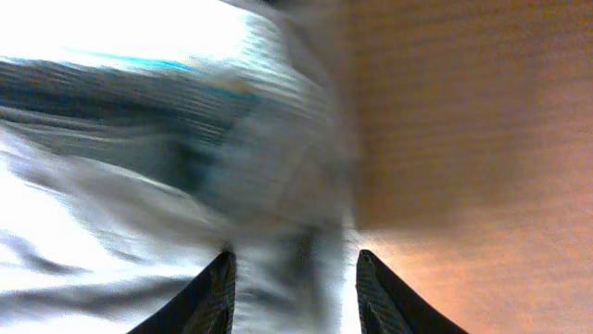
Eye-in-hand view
**Question:** Need the closer of pixel (x=15, y=240) and pixel (x=101, y=29) to the camera.
**Answer:** pixel (x=101, y=29)

**Question:** Estimate the camera's range to pixel (x=402, y=127). Report lengths in mm. Digits only.
**Answer:** 100

**Question:** How far is pixel (x=82, y=48) from me, looking through this camera? Report lengths in mm. Digits only.
**Answer:** 95

**Question:** Of the two, pixel (x=130, y=296) and pixel (x=369, y=43), which is closest to the camera?
**Answer:** pixel (x=369, y=43)

**Question:** Could you estimate how far pixel (x=281, y=199) is from the camera? Report lengths in mm. Digits only.
**Answer:** 106

